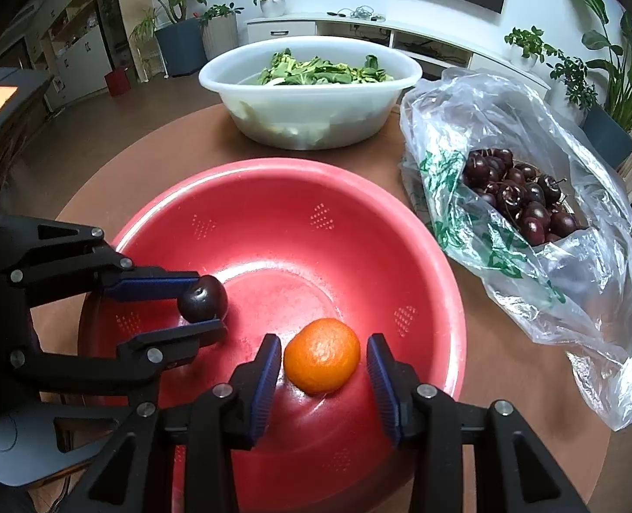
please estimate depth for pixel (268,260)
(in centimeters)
The depth is 17.7 cm.

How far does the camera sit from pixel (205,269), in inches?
Its depth is about 6.7 in.

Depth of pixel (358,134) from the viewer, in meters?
Somewhere near 0.237 m.

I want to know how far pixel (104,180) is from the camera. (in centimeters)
About 25.2 cm.

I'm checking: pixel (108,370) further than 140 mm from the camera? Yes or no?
no

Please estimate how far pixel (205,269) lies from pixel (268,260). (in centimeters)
Estimated: 4.3 cm.

